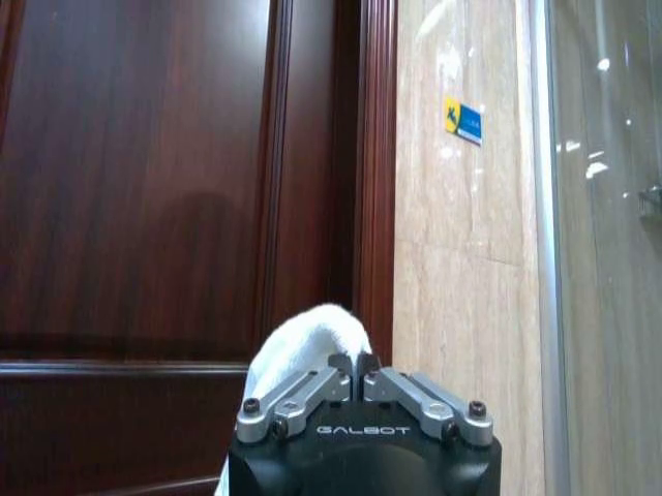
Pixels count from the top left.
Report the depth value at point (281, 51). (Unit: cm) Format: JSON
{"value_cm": 69.0}
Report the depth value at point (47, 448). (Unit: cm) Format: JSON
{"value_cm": 46.0}
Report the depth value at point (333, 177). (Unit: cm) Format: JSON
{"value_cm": 70.6}
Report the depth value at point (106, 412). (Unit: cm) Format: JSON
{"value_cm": 49.4}
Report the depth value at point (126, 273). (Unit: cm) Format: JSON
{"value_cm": 52.4}
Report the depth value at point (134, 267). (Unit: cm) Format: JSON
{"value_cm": 53.0}
